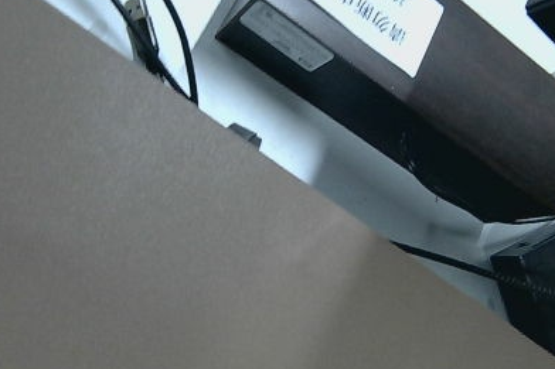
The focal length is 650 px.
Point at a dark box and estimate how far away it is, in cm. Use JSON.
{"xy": [336, 14], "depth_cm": 35.5}
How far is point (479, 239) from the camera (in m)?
0.46
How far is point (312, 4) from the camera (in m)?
0.35
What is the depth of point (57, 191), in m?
0.25
